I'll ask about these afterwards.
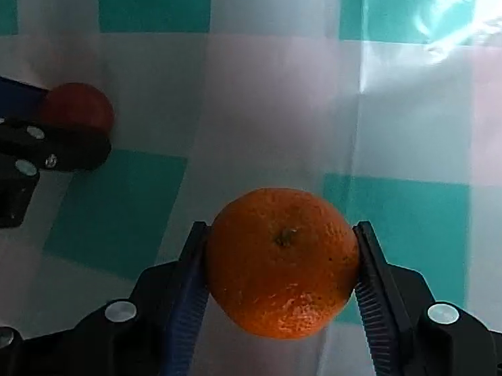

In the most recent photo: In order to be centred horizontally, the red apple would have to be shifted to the right.
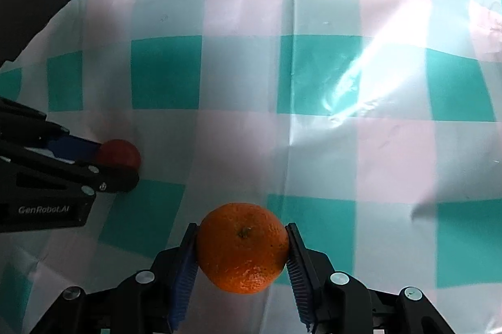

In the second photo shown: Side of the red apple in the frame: left.
